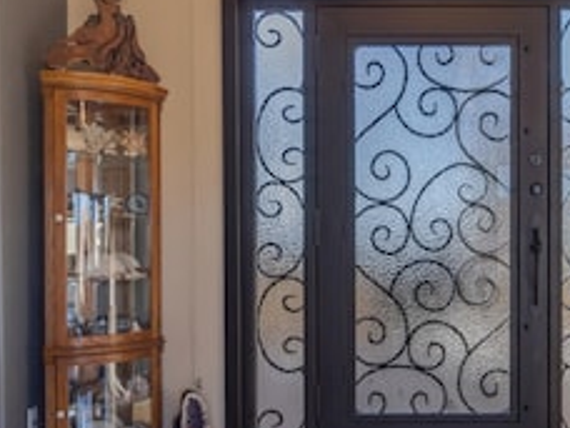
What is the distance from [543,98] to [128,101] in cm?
210

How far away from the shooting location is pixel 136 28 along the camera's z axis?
4.61 m

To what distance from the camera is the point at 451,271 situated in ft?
14.5

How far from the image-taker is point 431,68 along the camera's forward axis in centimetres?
443

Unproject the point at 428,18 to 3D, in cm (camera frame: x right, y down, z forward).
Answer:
(77, -104, 442)

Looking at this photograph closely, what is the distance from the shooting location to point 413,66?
4455 mm

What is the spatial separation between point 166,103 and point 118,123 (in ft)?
1.16

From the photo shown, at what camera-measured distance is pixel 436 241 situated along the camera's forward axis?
4427 millimetres

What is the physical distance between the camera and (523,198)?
430cm

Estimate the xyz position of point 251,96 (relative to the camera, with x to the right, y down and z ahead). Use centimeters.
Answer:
(-16, -63, 462)

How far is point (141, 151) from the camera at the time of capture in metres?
4.45

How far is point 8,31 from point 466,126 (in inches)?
88.2

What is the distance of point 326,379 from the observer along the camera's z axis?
4.50 m

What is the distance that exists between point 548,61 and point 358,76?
102 centimetres

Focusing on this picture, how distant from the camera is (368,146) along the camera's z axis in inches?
177

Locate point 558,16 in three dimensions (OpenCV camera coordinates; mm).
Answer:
(1452, -1053, 4290)

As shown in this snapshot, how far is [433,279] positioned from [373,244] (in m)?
0.37

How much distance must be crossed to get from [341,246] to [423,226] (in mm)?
454
